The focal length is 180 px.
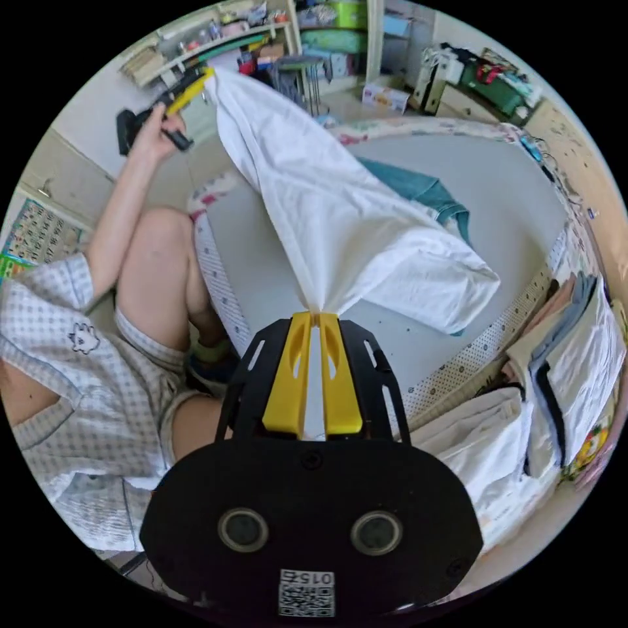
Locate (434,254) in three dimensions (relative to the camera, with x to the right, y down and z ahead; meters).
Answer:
(0.234, -0.133, 0.307)

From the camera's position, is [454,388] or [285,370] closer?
[285,370]

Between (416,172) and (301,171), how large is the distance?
293 millimetres

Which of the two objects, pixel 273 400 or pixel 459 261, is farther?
pixel 459 261

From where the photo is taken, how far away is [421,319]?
0.312m

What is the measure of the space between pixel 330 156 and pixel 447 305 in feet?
1.393

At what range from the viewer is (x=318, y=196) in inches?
13.09

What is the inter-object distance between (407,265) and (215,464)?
36.8cm

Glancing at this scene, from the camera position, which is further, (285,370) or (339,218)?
(339,218)

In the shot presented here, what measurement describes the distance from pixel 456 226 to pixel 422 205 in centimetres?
9.4

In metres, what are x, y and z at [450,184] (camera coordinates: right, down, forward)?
(0.363, -0.371, 0.335)

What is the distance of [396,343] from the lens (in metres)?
0.322

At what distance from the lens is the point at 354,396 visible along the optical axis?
7.0 cm

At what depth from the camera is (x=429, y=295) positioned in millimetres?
305

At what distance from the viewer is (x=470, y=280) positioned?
295 millimetres

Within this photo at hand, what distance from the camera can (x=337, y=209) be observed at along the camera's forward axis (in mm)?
334

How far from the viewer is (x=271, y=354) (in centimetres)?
8.7

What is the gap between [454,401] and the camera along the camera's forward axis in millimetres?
311

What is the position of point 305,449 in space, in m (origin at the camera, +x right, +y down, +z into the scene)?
(-0.003, 0.038, 0.048)

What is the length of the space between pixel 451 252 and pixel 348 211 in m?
0.224

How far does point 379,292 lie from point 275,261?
206mm
